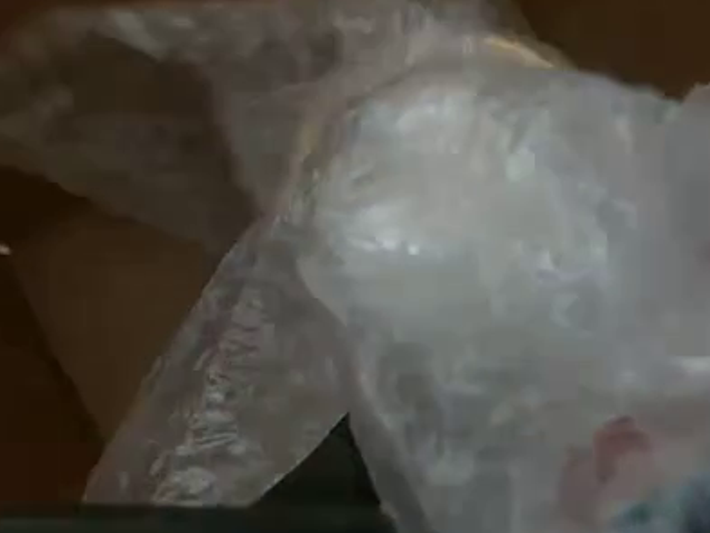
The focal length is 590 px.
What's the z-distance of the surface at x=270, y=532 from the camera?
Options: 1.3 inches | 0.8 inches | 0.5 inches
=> 1.3 inches
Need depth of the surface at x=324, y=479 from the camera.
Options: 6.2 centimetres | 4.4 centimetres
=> 6.2 centimetres
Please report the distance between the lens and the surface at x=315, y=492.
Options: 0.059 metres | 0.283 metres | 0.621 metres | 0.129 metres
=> 0.059 metres
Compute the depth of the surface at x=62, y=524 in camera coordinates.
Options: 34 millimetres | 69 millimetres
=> 34 millimetres
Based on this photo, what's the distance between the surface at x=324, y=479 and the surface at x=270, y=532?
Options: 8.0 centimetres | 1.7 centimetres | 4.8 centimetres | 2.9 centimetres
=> 2.9 centimetres
